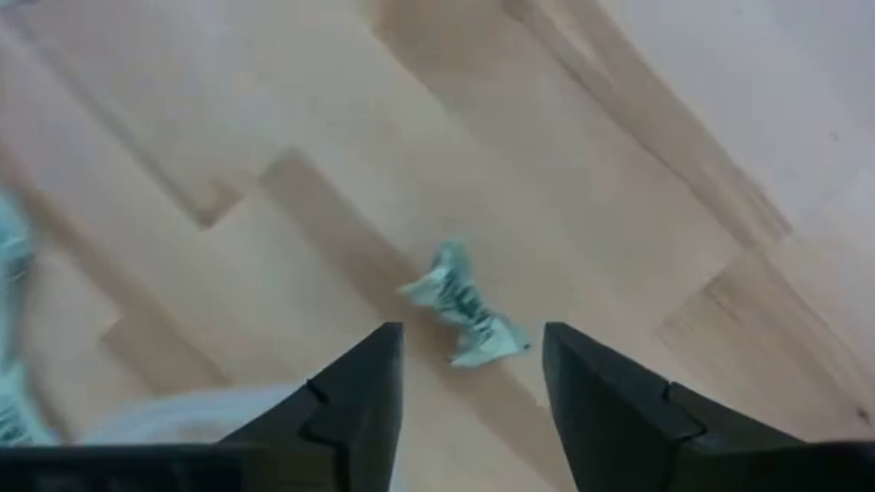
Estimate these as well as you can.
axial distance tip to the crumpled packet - 42 millimeters
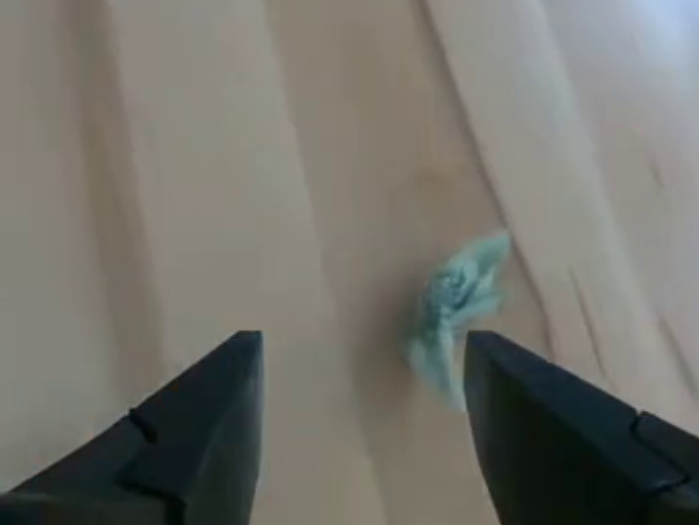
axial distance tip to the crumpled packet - 54 millimeters
